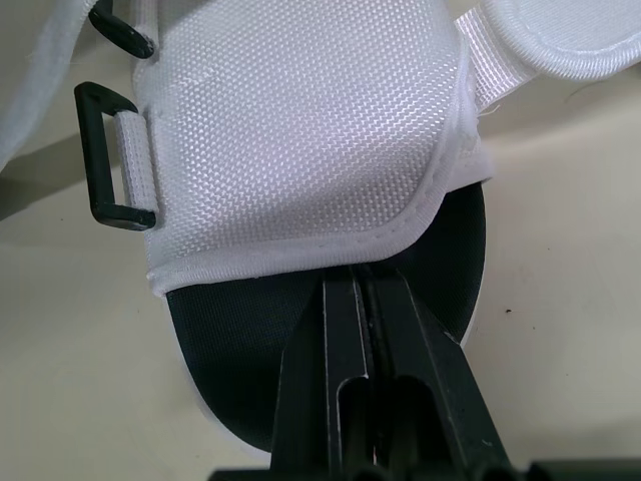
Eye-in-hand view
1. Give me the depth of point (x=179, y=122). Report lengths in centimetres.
9.8cm
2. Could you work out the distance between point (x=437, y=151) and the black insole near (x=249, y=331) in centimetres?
6.2cm
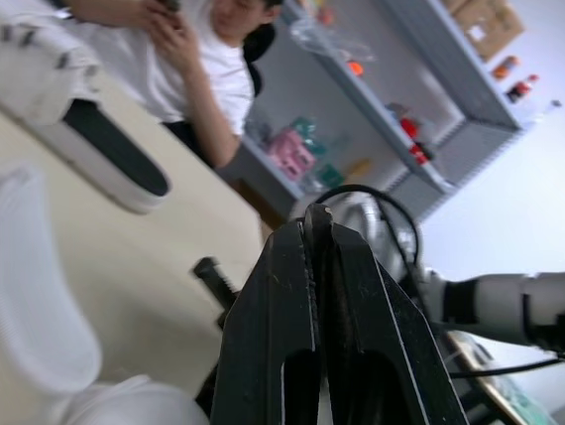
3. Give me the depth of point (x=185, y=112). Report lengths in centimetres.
99.1cm
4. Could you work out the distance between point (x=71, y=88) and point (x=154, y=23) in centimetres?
62.4cm
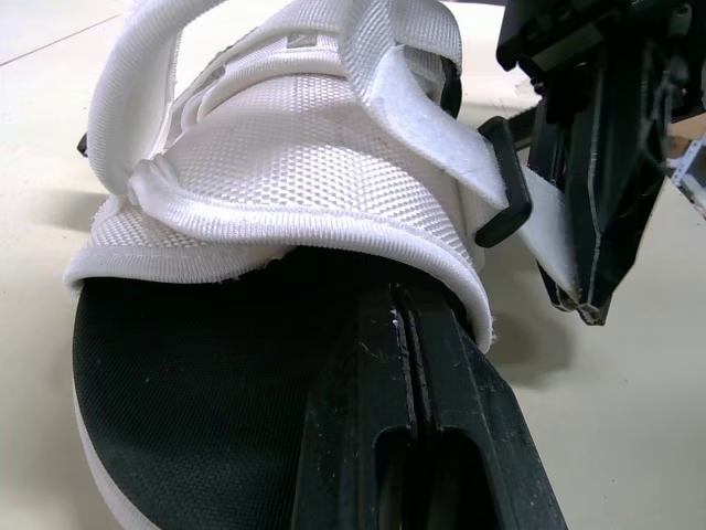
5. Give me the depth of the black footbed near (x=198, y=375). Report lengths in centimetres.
8.9cm
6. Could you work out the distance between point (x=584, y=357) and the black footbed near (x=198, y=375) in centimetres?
9.8cm
